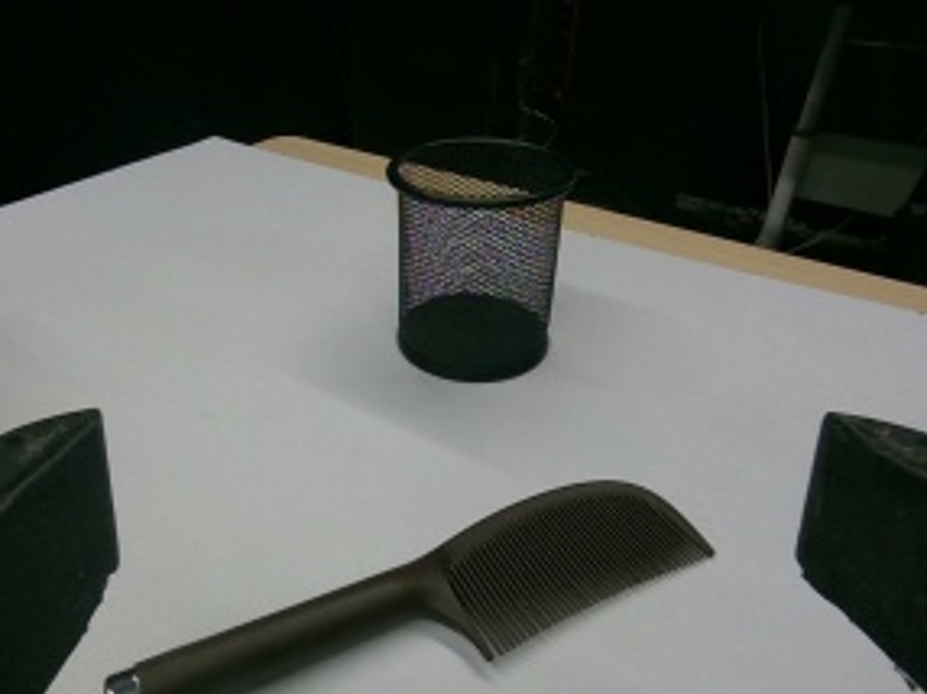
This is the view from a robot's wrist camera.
From the camera's viewpoint, the closer of the cup and the comb is the comb.
The overall length of the cup works out to 5.0 inches.
A grasp on the cup requires a jaw opening of about 2.9 inches.
The real-world distance between the comb @ [585, 543] and the cup @ [461, 322] is approximately 4.9 inches.
